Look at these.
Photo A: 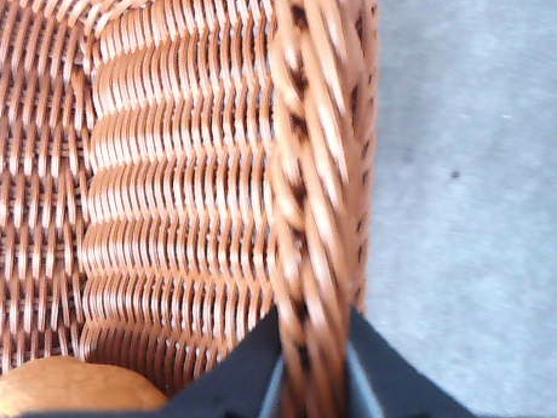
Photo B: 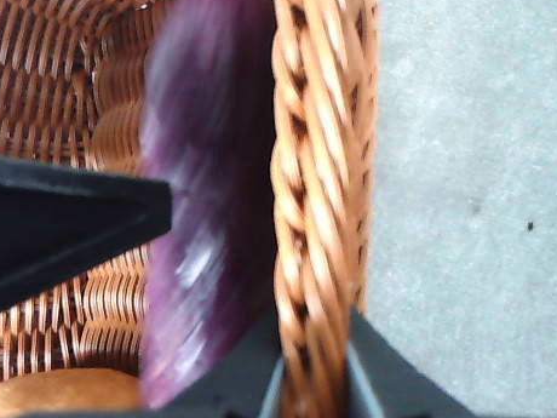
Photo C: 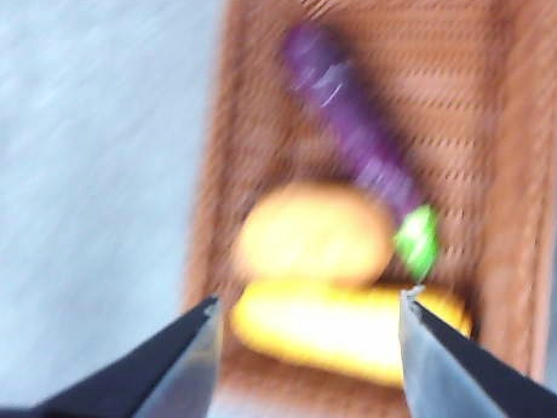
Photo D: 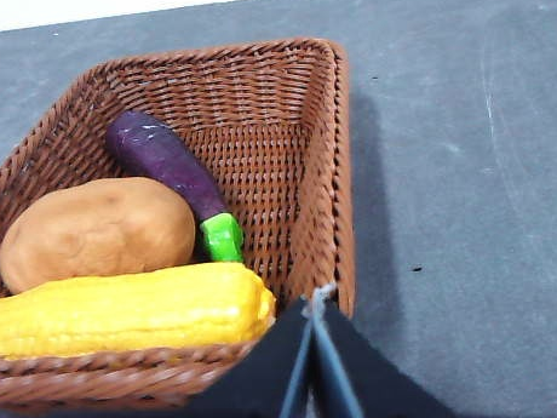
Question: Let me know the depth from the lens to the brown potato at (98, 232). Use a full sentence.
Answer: From the lens, the brown potato at (98, 232) is about 24.9 centimeters away.

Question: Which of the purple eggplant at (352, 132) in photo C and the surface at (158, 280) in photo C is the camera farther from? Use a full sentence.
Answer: Seen from the camera, of the purple eggplant at (352, 132) in photo C and the surface at (158, 280) in photo C the further one is the surface at (158, 280) in photo C.

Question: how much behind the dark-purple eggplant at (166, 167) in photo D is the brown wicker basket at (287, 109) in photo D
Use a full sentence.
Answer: Relative to the camera, the brown wicker basket at (287, 109) in photo D is deeper than the dark-purple eggplant at (166, 167) in photo D by 9.6 centimeters.

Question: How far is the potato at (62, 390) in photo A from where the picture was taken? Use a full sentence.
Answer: The range from the camera to the potato at (62, 390) in photo A is 17.5 centimeters.

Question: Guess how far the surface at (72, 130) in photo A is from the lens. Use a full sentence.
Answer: The scene depth at the surface at (72, 130) in photo A is 24.5 centimeters.

